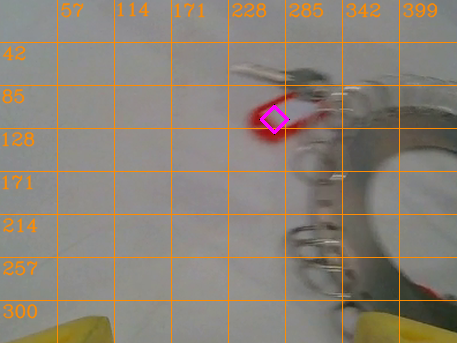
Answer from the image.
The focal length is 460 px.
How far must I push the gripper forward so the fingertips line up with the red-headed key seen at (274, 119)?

15.4cm

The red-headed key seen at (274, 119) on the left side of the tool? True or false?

False

